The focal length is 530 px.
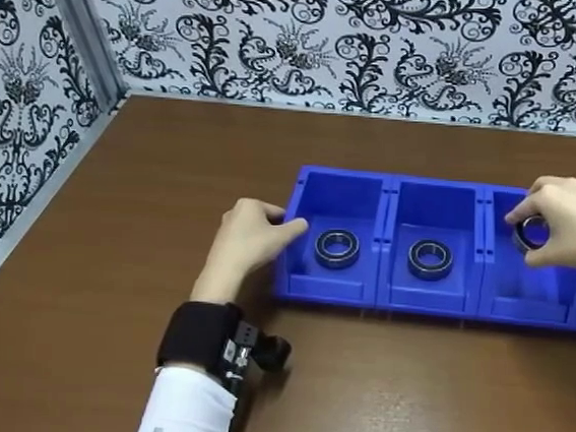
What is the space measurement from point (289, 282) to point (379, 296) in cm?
9.6

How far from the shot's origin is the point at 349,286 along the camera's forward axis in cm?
55.3

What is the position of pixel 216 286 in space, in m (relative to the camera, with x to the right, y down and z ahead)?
(-0.060, 0.061, 0.480)

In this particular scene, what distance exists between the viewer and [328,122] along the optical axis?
2.893ft

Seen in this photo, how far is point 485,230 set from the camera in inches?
21.22

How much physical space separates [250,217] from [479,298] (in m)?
0.245

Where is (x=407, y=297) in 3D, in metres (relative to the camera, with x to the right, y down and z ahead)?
(0.123, 0.085, 0.541)

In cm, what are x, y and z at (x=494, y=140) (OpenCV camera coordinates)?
(32.3, -12.1, 80.1)

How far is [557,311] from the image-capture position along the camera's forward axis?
50.2 centimetres

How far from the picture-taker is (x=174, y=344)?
465mm

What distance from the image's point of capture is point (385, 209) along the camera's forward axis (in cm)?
57.5

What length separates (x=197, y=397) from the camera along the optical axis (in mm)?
430

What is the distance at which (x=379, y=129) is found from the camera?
0.859 meters

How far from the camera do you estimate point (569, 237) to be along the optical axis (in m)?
0.387
